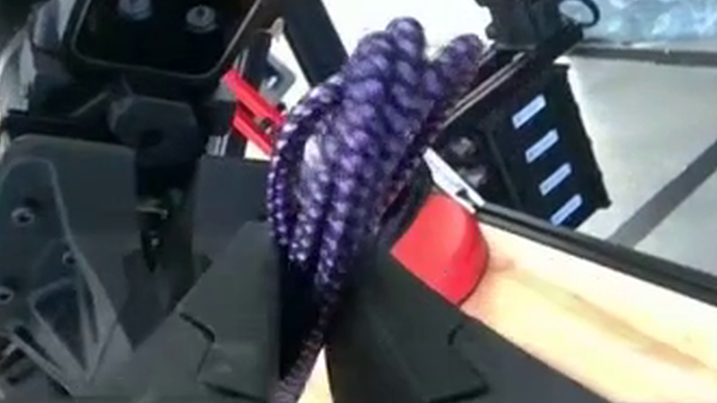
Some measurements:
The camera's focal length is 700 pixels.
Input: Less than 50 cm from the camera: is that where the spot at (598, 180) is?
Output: nope
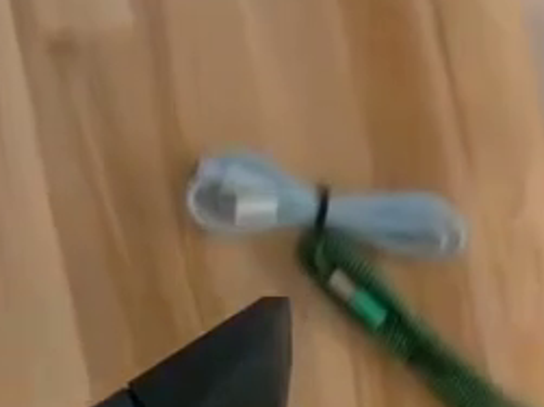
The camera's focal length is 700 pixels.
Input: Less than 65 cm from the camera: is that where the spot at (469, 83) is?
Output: yep
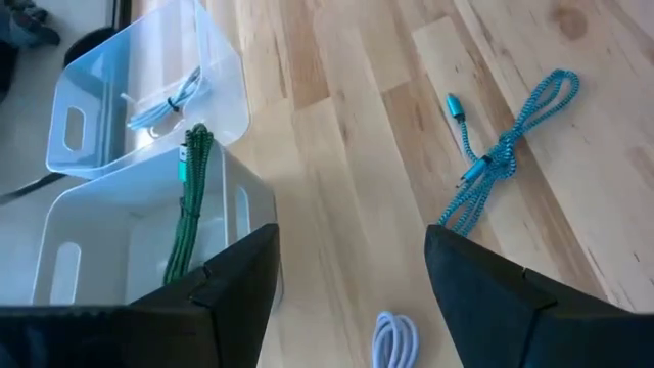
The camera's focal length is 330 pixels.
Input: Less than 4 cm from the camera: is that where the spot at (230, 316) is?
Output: nope
